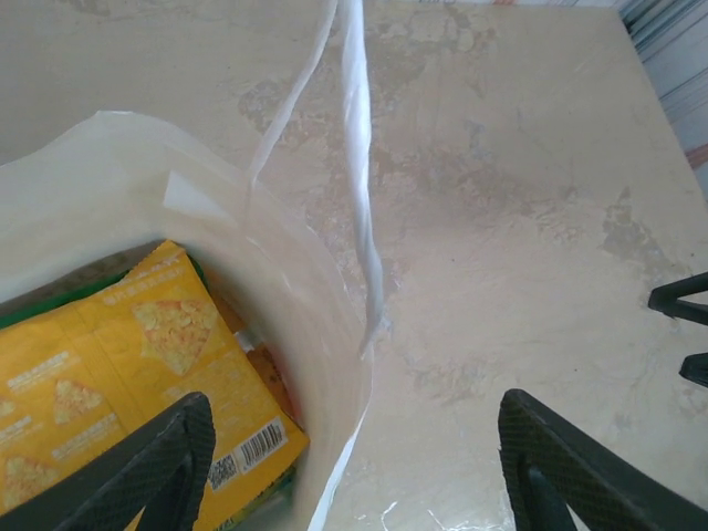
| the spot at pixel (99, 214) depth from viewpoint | 189 millimeters |
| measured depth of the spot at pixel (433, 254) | 471 millimeters |
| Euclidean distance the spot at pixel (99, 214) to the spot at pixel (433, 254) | 347 millimeters |
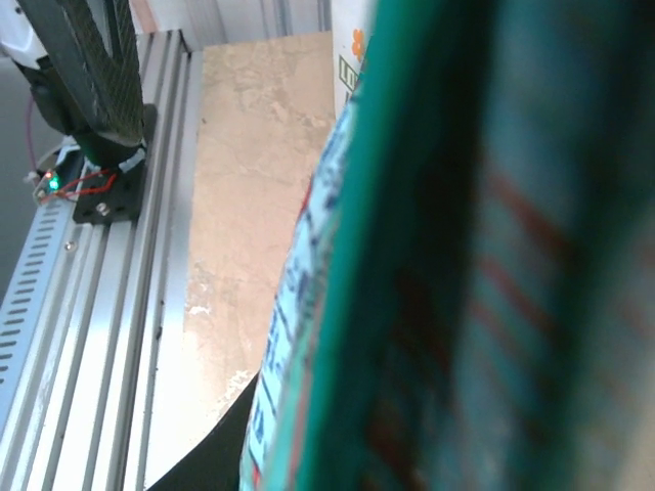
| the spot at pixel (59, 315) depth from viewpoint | 374 millimeters |
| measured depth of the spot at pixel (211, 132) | 517 millimeters |
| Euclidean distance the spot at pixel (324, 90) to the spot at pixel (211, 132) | 165 millimeters |
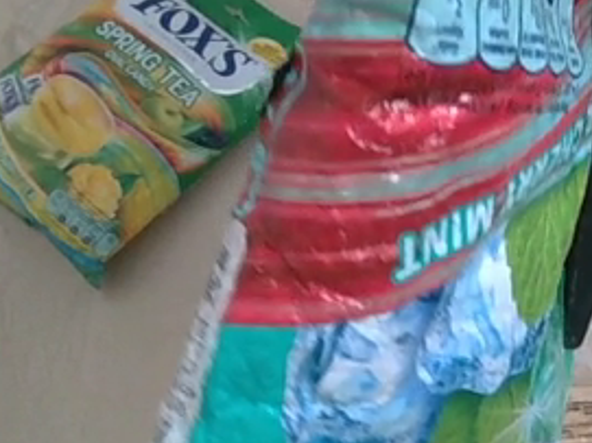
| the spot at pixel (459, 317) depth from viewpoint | 102 millimeters |
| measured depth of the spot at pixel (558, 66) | 106 millimeters |
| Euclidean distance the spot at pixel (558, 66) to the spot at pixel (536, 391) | 47 millimeters |
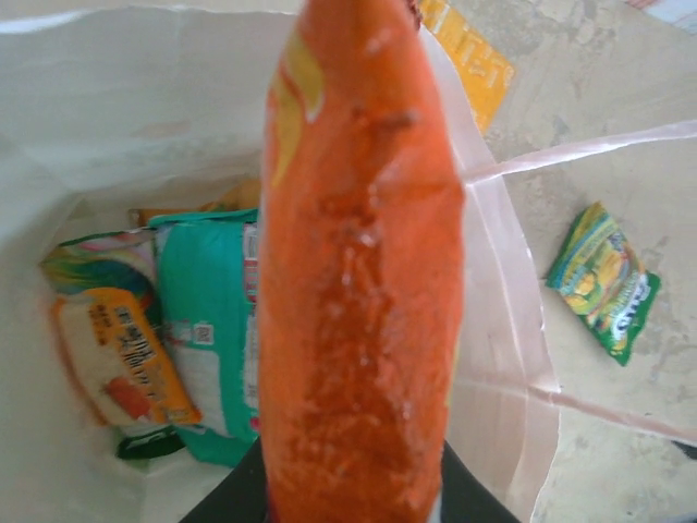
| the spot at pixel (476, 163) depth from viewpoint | 130 millimeters |
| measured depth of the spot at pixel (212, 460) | 271 millimeters |
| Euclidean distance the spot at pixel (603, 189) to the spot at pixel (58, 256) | 593 millimeters |
